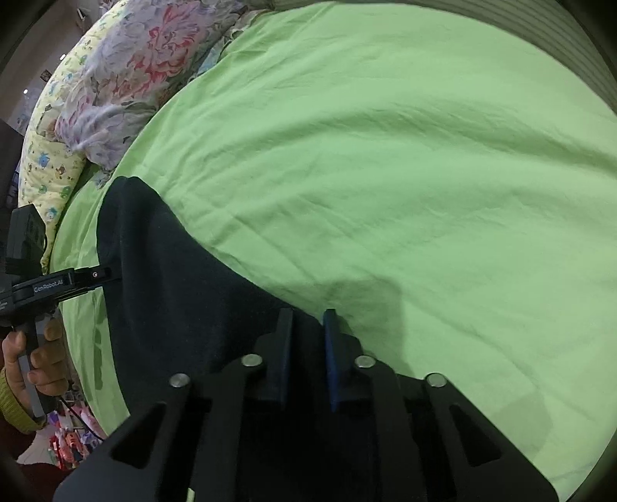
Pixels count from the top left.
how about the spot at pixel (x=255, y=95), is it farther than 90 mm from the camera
Yes.
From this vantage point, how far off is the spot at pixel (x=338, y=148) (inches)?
I'd estimate 5.4 in.
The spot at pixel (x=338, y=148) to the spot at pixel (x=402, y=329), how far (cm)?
I'd say 11.1 cm.
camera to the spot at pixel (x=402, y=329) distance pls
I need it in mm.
It's roughly 106 mm from the lens.
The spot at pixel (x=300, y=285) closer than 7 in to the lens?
Yes.
